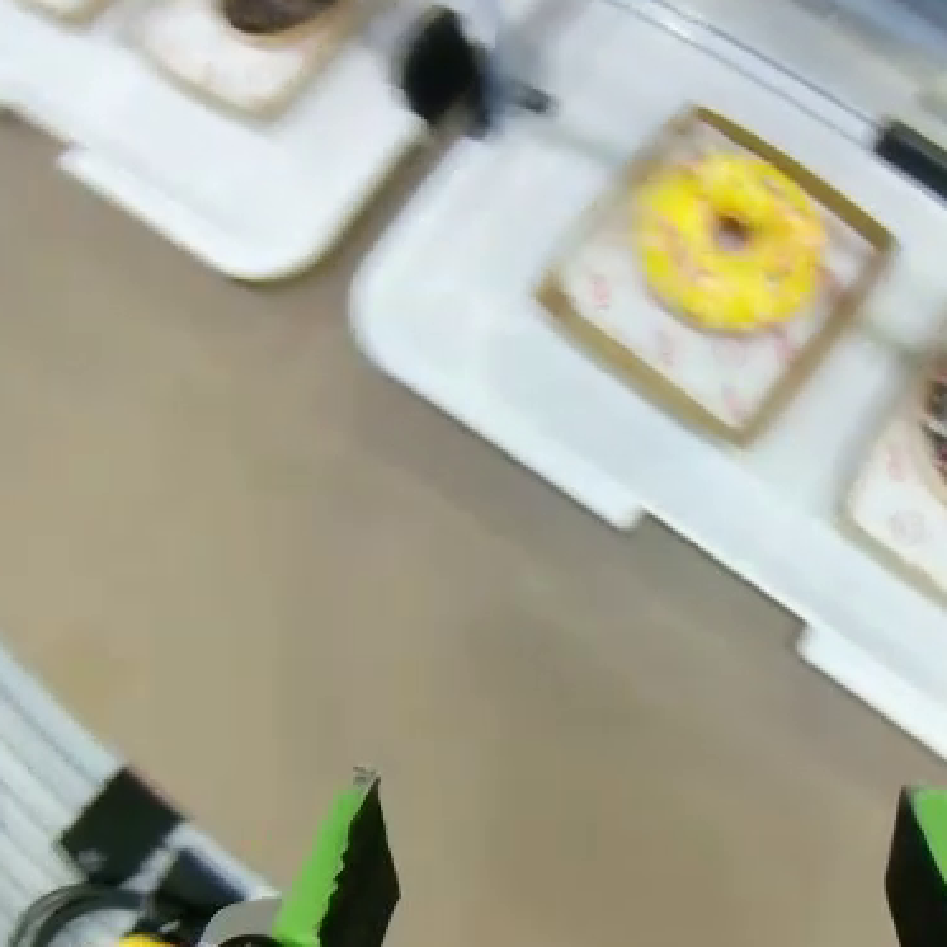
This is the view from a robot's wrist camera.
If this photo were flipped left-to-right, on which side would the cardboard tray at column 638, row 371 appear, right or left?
left
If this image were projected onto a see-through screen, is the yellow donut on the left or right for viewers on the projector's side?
right
